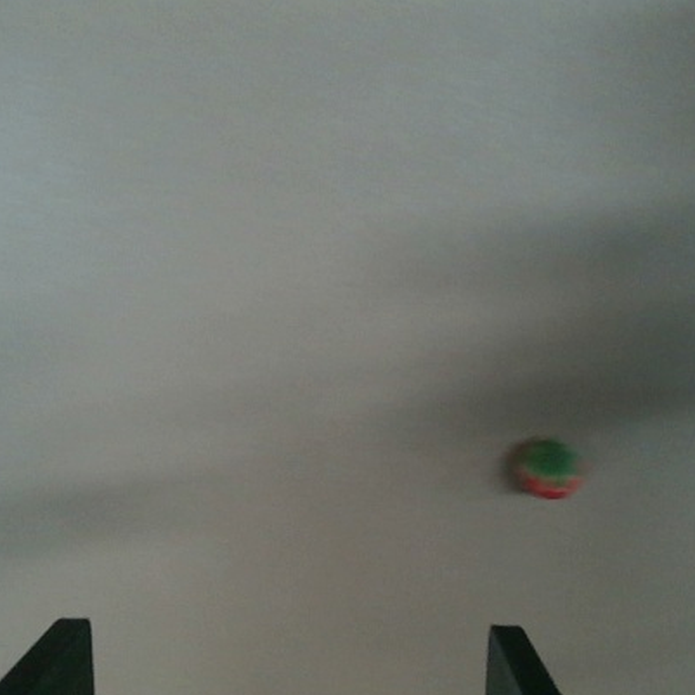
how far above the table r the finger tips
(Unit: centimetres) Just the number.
19.6
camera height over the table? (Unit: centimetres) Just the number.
33.7
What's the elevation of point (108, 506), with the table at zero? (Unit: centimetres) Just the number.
0.0
